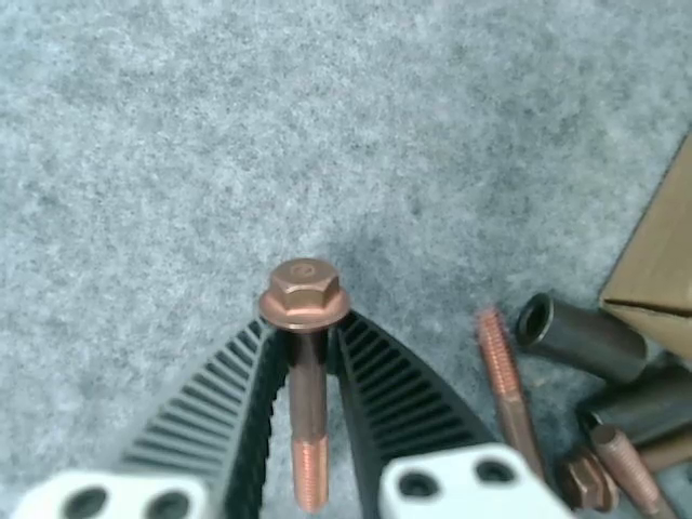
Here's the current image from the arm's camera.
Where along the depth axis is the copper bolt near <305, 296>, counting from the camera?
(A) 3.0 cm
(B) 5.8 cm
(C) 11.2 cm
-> (C) 11.2 cm
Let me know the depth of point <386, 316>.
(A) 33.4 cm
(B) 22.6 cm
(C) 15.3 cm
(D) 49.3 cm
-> (C) 15.3 cm
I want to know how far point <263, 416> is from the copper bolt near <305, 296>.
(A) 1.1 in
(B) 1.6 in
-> (A) 1.1 in
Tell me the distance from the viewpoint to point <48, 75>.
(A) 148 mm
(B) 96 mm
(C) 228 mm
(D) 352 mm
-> (A) 148 mm
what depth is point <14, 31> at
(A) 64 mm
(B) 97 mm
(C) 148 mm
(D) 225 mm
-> (C) 148 mm
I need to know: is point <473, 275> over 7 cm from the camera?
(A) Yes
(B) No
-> (A) Yes
